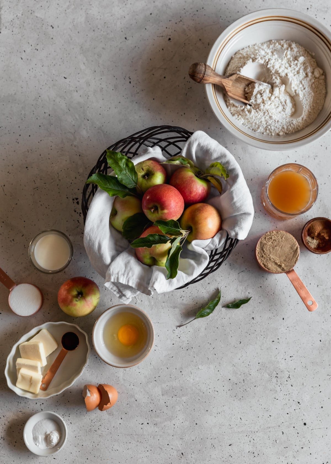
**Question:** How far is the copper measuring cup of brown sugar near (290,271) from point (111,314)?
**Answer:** Around 331 millimeters.

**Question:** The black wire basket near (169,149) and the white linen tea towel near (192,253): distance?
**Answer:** About 227 millimeters, straight-line.

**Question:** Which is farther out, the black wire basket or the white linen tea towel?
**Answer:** the black wire basket

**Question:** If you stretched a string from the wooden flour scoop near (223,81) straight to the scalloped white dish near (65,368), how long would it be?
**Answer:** Somewhere around 578 millimeters.

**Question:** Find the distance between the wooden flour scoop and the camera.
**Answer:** I'd say 906 millimeters.

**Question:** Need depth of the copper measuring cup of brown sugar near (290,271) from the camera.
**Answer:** Roughly 963 millimeters from the viewpoint.

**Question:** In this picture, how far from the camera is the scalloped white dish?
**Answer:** Somewhere near 978 millimeters.

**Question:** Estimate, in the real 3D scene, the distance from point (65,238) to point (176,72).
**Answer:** About 366 millimeters, straight-line.

